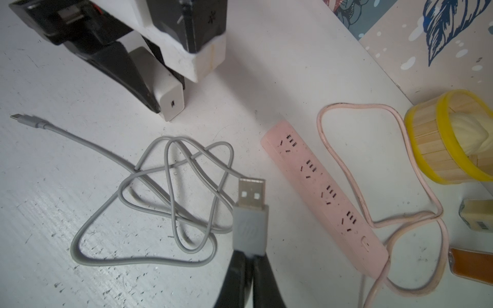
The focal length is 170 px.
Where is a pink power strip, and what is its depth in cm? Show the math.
Pixel: (350, 230)
Edges: (271, 128), (381, 271)
Size in pixels = sqrt((381 - 271)^2 + (271 - 128)^2) = 180 px
Actual size ≈ 22.7 cm
Depth = focal length * actual size / size in pixels = 170 * 22.7 / 180 = 21.4 cm
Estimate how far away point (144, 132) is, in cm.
21.5
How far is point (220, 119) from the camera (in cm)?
24.7
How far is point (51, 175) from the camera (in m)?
0.179
